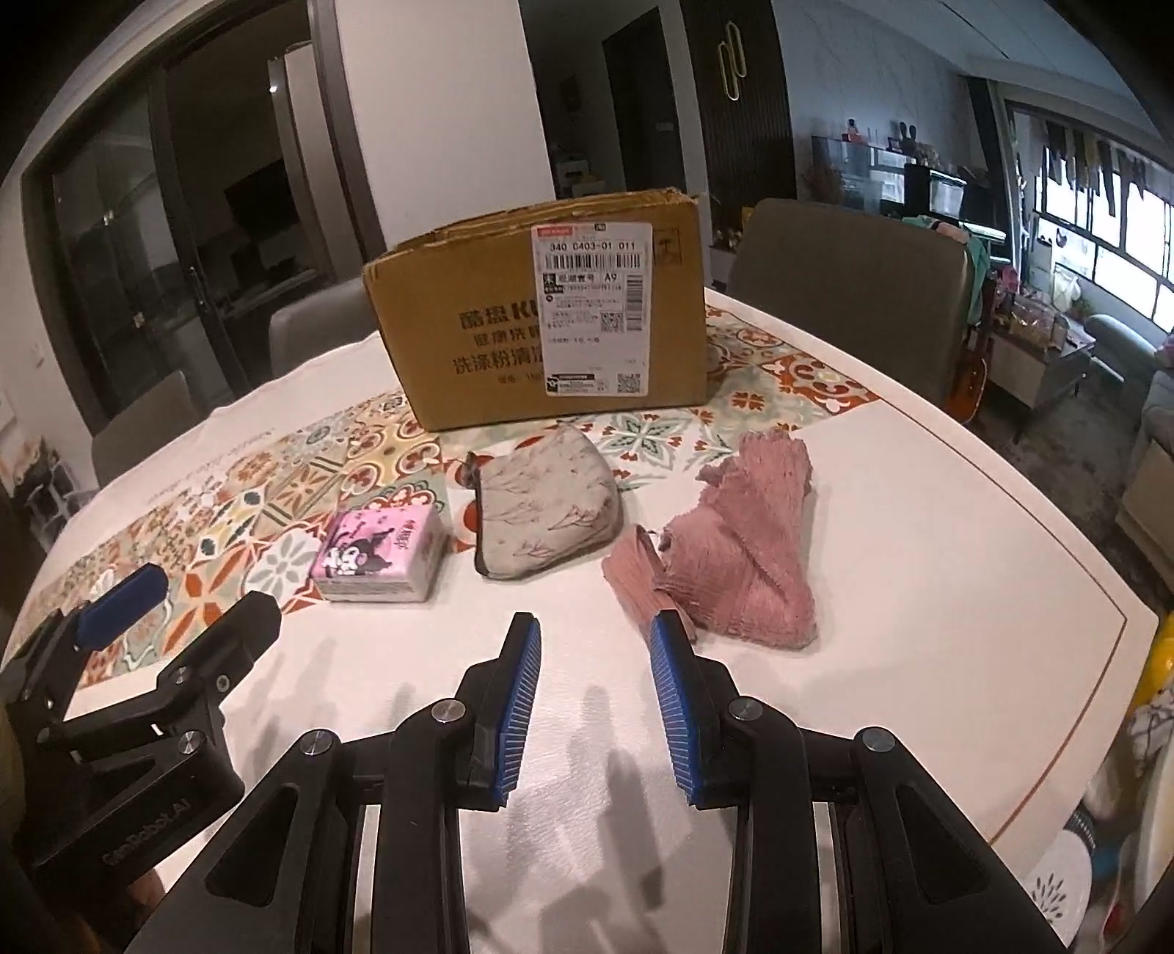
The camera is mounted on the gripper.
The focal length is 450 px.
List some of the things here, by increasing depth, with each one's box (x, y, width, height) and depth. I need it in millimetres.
pink cloth: [654, 431, 161, 217], 178 mm
pink tissue pack: [310, 504, 137, 98], 219 mm
beige fabric pouch: [466, 426, 156, 154], 244 mm
brown cardboard box: [364, 189, 343, 241], 276 mm
gray chair: [727, 199, 246, 208], 360 mm
gray chair: [269, 277, 109, 100], 654 mm

